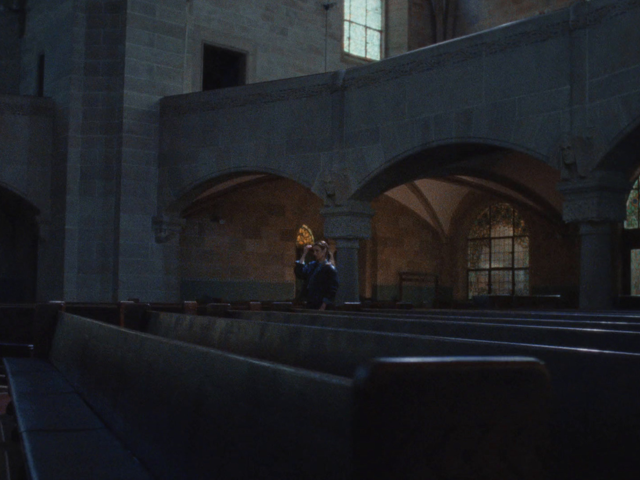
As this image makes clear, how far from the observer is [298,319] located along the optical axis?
419 centimetres

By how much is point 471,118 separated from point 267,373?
8.58 m

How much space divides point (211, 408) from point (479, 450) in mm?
764

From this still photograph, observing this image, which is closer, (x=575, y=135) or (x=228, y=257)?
(x=575, y=135)

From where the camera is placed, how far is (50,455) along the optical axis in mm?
2168

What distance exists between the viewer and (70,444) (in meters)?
2.32

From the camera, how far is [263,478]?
1.43 metres

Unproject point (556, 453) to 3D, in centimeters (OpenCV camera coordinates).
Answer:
(49, 44, 155)

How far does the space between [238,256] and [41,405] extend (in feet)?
40.8

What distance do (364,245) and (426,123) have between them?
766 centimetres

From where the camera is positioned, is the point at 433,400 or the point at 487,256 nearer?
the point at 433,400

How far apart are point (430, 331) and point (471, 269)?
15.3 meters

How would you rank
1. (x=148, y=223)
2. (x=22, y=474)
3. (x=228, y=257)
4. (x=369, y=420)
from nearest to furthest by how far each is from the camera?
(x=369, y=420) → (x=22, y=474) → (x=148, y=223) → (x=228, y=257)

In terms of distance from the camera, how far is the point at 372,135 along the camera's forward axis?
35.3ft

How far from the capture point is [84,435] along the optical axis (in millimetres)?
2467

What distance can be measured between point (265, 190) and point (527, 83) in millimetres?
7939

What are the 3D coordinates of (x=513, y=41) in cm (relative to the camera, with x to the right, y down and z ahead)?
(236, -243, 919)

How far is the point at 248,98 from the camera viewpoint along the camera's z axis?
12243 millimetres

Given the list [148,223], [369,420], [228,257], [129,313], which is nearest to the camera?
[369,420]

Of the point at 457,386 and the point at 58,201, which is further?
the point at 58,201

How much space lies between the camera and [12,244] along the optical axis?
1527 cm

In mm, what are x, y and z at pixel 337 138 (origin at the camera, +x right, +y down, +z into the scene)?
(255, -1501, 11200)

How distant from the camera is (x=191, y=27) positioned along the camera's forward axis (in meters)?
14.0
